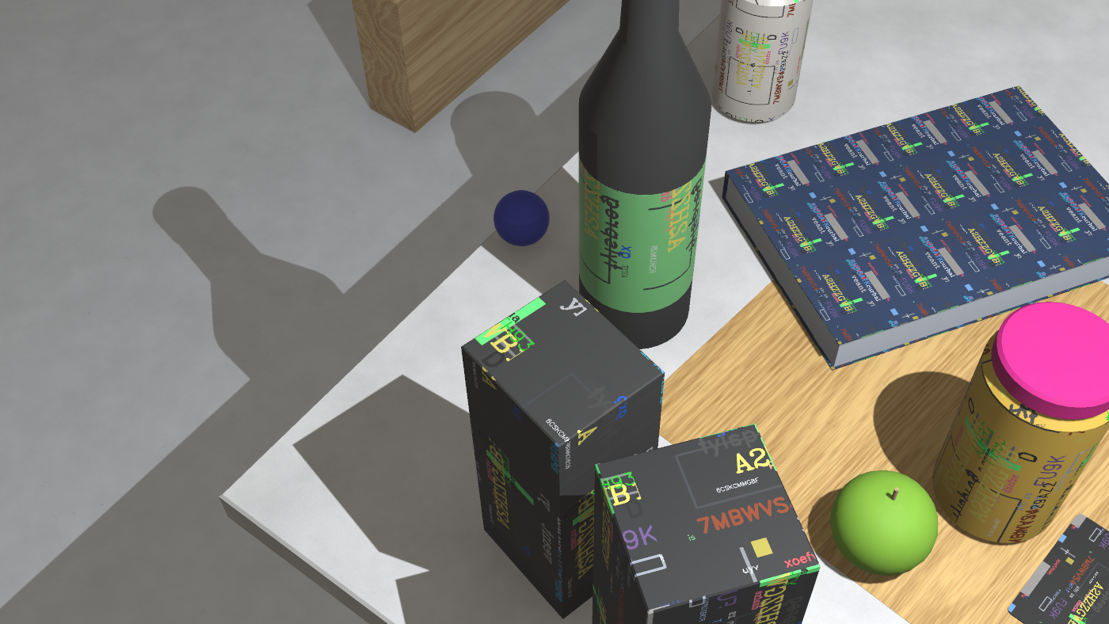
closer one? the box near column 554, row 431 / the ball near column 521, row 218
box
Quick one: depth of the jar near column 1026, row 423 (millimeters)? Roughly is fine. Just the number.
650
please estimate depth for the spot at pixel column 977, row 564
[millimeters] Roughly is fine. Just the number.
738
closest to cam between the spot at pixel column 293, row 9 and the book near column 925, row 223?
book near column 925, row 223
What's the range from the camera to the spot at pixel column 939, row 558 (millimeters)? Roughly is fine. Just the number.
741
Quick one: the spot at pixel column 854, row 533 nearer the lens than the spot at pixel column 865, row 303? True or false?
true
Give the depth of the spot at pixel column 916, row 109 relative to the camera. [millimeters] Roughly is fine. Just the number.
979
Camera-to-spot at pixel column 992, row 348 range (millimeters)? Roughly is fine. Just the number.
668
